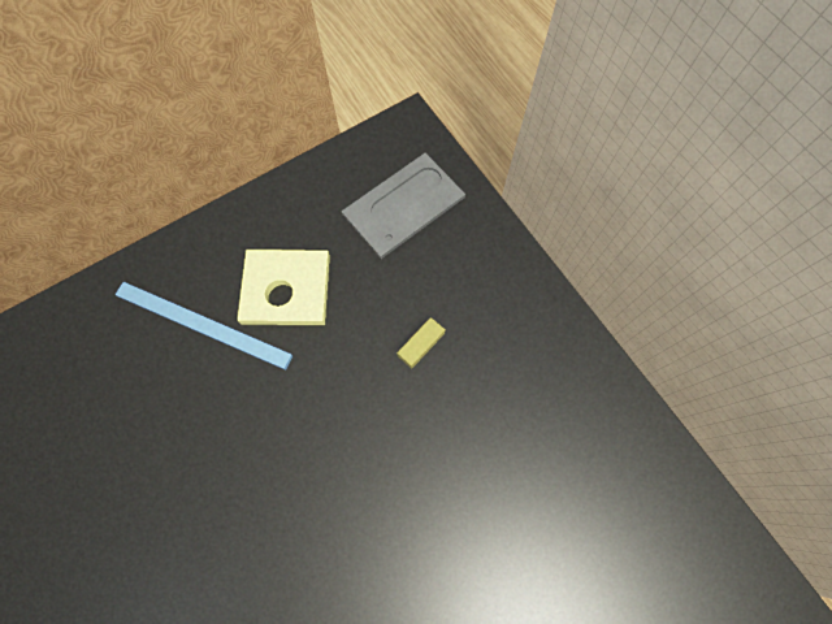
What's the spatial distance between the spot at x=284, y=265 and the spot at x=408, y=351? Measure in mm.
175 mm
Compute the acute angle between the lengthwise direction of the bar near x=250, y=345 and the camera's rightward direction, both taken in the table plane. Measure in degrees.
23 deg
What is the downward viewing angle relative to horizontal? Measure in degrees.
71 deg
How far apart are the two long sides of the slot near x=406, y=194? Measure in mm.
31 mm
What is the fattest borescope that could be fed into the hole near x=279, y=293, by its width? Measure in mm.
32 mm
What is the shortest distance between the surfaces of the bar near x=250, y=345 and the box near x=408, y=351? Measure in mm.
115 mm
